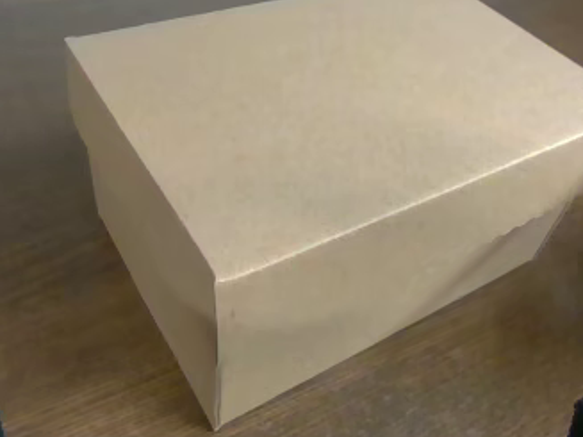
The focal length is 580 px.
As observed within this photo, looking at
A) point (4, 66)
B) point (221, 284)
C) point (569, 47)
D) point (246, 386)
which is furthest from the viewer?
point (569, 47)

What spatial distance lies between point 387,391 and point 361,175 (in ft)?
0.360

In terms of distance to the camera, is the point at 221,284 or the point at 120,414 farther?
the point at 120,414

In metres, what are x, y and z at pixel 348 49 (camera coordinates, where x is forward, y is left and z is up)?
(0.241, -0.024, 0.070)

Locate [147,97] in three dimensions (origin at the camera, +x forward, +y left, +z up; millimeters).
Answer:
(203, 50, 42)

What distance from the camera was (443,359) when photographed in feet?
0.862

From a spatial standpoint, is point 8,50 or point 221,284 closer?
point 221,284

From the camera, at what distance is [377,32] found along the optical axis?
0.252 m

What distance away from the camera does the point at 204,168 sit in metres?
0.181

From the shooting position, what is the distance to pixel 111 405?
23.1cm

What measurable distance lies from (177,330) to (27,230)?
0.374 ft

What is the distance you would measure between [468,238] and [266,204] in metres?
0.096

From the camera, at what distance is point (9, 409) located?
22.5 centimetres

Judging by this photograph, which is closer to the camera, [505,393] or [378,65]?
[378,65]

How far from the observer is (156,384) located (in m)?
0.239

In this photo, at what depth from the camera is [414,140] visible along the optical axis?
0.664ft

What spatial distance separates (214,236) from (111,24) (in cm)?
32.7

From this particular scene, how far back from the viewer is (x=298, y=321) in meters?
0.196

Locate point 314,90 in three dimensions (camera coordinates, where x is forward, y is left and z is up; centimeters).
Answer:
(21.7, -0.9, 4.8)

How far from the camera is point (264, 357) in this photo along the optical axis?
8.00 inches

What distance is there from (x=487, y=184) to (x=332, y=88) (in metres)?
0.067

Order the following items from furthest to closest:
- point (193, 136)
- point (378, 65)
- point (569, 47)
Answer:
point (569, 47) → point (378, 65) → point (193, 136)

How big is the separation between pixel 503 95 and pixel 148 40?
0.142 metres
